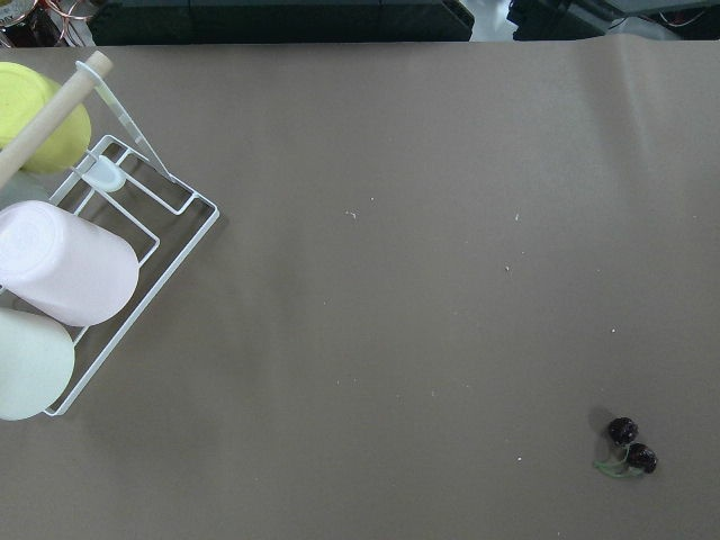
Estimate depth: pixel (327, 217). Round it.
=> Approximately 0.51 m.
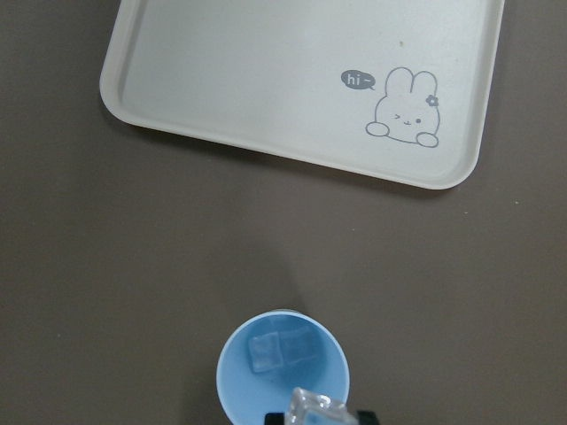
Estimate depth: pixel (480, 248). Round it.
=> Approximately 0.33 m.
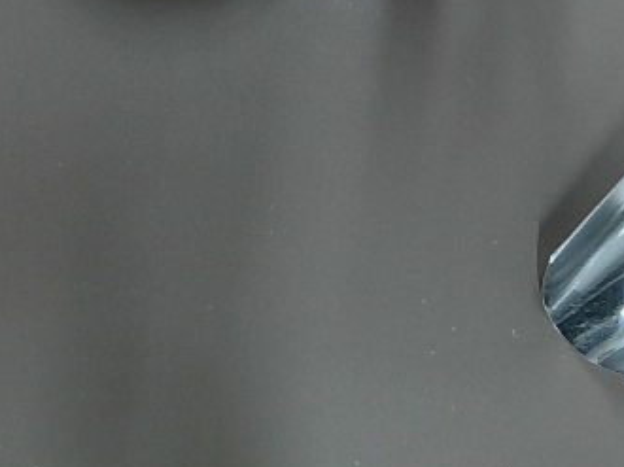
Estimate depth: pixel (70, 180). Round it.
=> Approximately 0.41 m.
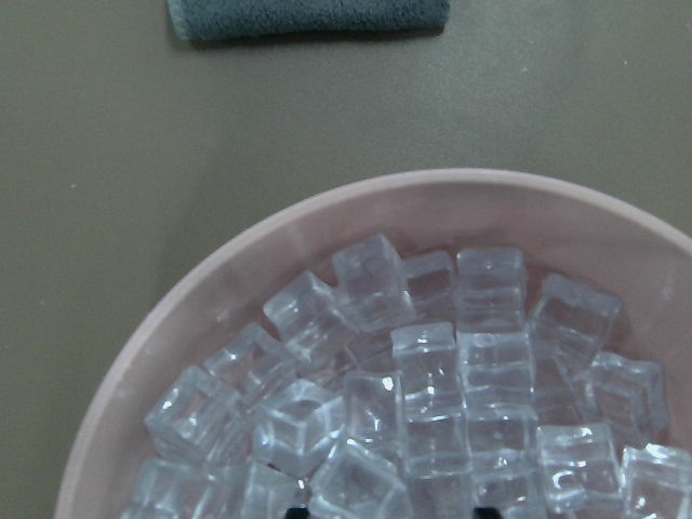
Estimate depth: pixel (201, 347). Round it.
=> Approximately 0.18 m.
